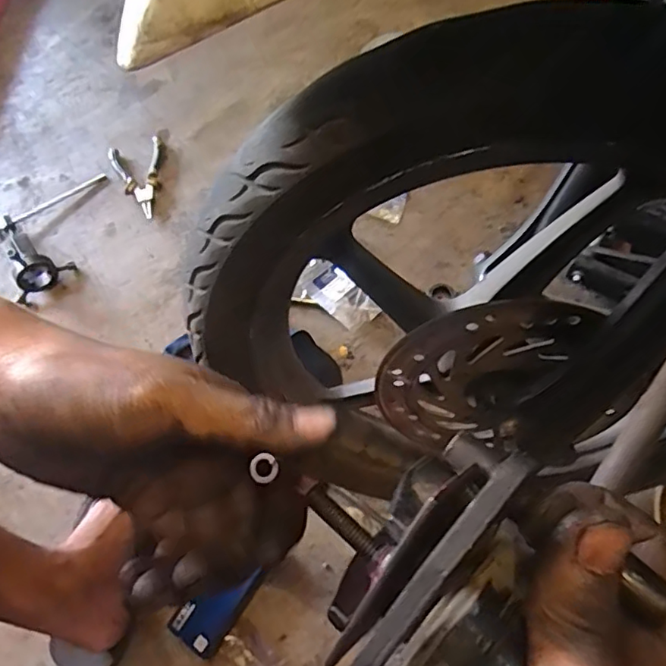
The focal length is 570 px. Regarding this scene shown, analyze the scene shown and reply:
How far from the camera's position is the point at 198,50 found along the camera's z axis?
944 millimetres

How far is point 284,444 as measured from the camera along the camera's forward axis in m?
0.198

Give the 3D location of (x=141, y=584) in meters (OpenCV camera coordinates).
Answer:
(-0.071, 0.093, 0.211)

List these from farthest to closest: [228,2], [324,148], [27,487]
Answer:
[27,487] > [324,148] > [228,2]

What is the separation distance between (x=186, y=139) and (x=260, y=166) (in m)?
0.659

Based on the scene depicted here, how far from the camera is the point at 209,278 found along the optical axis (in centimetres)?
37.9

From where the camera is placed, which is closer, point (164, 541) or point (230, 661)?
point (164, 541)

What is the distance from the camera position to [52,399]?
19.2cm

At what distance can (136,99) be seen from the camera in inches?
38.16

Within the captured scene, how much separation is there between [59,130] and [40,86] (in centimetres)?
11.0

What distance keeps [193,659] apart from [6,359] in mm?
552

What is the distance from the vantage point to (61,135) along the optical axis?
0.963 m

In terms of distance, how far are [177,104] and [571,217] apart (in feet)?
2.688

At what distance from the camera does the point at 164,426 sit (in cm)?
18.9

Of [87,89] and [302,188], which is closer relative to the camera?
[302,188]

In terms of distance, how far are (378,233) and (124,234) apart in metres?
0.391

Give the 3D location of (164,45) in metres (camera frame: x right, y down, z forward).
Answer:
(-0.077, -0.133, 0.263)

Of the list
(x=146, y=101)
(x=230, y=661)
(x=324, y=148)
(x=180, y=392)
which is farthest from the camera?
(x=146, y=101)

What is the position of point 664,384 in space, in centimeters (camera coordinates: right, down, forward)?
(11.9, 1.9, 20.4)

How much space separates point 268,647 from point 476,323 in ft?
1.495

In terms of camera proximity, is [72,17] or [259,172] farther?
[72,17]

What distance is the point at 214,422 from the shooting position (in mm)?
193

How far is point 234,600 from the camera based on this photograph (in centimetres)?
61.8
